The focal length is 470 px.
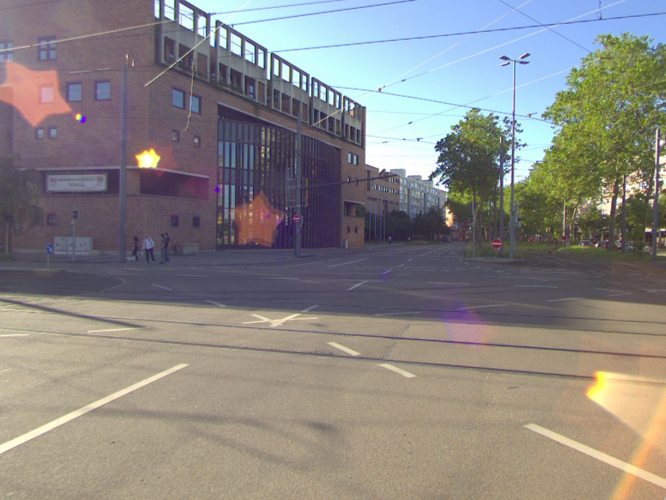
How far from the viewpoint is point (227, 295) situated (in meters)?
11.7

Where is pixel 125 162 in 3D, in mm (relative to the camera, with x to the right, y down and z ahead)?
(-15683, -6383, 35274)

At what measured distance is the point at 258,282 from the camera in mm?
14610

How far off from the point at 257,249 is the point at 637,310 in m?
35.4

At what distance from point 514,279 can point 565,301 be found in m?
5.99

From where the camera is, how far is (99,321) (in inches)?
311

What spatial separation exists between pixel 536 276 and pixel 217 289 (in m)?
12.6

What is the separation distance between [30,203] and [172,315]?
28.2 m

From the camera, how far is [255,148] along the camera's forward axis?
145 feet

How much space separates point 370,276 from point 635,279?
393 inches

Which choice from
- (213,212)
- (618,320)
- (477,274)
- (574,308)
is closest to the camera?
(618,320)

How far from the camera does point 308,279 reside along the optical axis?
15.6m

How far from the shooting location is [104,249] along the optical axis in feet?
118

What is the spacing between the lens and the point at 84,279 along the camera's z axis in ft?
47.8

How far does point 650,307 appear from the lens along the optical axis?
1067 centimetres

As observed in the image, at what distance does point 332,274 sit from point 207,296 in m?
7.72

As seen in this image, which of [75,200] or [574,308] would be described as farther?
[75,200]

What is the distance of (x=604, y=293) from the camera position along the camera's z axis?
13158mm

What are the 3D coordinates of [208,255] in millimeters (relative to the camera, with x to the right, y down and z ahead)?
(-9293, 346, 35147)

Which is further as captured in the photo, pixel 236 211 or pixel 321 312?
pixel 236 211

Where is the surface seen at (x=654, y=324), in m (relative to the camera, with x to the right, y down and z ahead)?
(5.66, 1.26, 8.58)

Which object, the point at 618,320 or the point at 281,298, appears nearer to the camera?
the point at 618,320

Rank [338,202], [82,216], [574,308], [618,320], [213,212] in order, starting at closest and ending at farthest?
[618,320] < [574,308] < [82,216] < [213,212] < [338,202]
